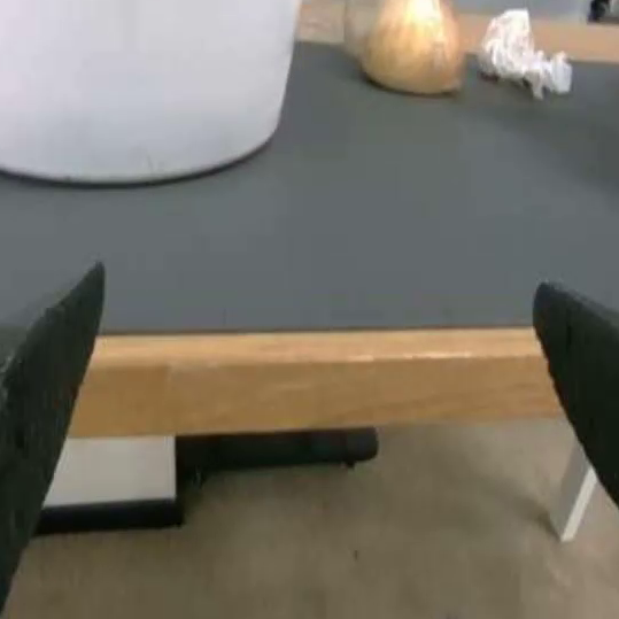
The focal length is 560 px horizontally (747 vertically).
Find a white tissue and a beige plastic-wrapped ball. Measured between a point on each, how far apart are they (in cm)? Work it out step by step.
White tissue: pixel (510, 55), depth ≈ 46.2 cm
Beige plastic-wrapped ball: pixel (414, 47), depth ≈ 40.9 cm
Offset in the image plane ≈ 9.4 cm
Depth offset = 46.2 − 40.9 = 5.3 cm
Straight-line distance = √(offset in the image plane² + depth offset²) = √(9.4² + 5.3²) = 10.8 cm
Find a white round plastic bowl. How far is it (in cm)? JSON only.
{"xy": [100, 32], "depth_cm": 22.2}
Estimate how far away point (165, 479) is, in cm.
108.7
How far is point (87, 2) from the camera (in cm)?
21.5
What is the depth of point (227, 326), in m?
0.19
